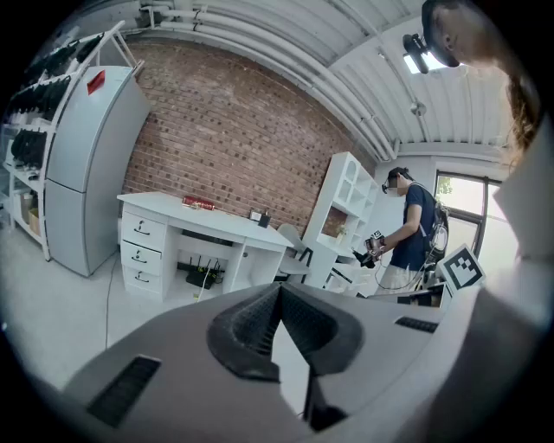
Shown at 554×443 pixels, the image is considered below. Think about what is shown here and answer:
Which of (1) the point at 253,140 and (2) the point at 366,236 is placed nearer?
(1) the point at 253,140

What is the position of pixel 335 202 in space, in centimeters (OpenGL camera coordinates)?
(67.5, 21.5, -142.0)

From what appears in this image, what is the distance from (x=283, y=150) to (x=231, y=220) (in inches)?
37.75

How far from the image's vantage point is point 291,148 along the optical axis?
1.382 m

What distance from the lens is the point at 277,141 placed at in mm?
1301

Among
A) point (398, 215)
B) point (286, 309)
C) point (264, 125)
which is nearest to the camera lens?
point (286, 309)

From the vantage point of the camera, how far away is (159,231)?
2.041 feet

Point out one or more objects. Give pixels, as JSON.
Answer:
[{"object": "person", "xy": [414, 228]}, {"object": "grey cabinet", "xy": [86, 174]}]

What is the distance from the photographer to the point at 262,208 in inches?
56.16

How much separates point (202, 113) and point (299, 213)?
1523mm

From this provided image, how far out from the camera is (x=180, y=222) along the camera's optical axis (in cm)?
64.3

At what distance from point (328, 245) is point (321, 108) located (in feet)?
6.164

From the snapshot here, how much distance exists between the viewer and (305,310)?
7.6 centimetres

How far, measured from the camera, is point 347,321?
0.165 feet

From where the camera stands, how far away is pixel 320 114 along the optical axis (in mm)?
1412

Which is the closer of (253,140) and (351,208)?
(253,140)

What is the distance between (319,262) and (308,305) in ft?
4.557

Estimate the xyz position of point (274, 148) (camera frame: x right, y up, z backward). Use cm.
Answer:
(-2.0, 78.6, -131.1)
